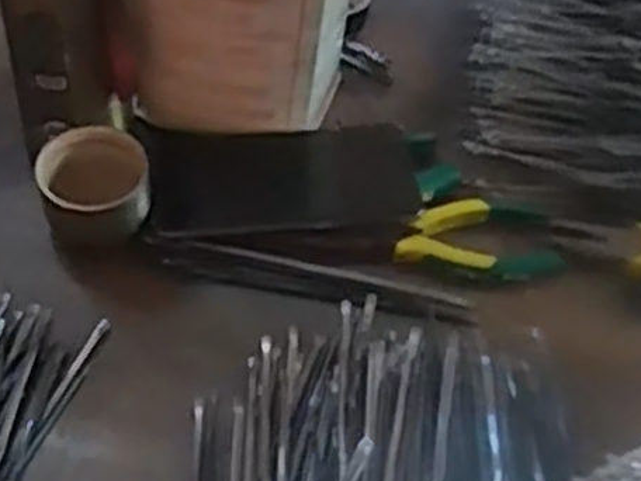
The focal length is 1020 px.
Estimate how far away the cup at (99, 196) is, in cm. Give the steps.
Opposite edges: (92, 126), (92, 250)
True span ~ 7.3 cm
Span in the image = 250 - 126 = 124 px
Distance from the camera = focal length * true span / span in the image = 1020 * 7.3 / 124 = 60.0 cm
